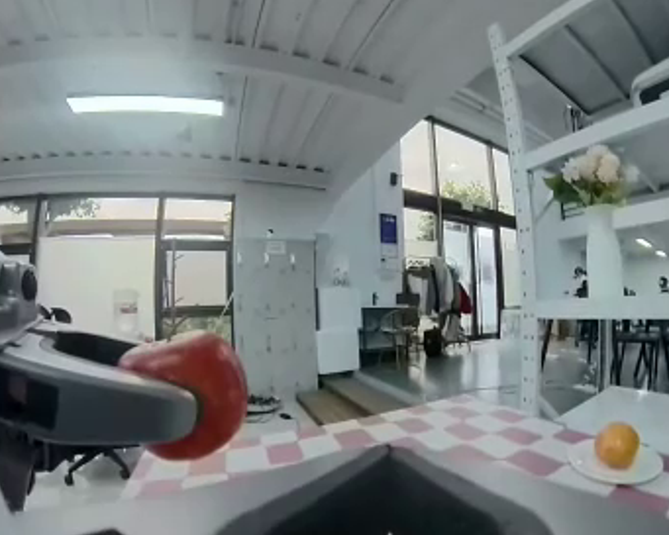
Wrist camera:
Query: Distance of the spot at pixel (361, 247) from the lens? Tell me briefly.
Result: It's roughly 3.9 meters from the lens.
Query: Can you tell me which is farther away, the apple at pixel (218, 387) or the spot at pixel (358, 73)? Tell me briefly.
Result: The spot at pixel (358, 73) is the farther one.
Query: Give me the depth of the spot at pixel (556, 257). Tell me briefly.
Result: The spot at pixel (556, 257) sits about 5.0 meters away.
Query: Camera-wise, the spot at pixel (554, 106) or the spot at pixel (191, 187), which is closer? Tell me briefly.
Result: Pretty sure it's the spot at pixel (191, 187).
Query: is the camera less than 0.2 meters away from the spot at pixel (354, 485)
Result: Yep.
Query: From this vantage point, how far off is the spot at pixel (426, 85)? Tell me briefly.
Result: About 2.1 meters.
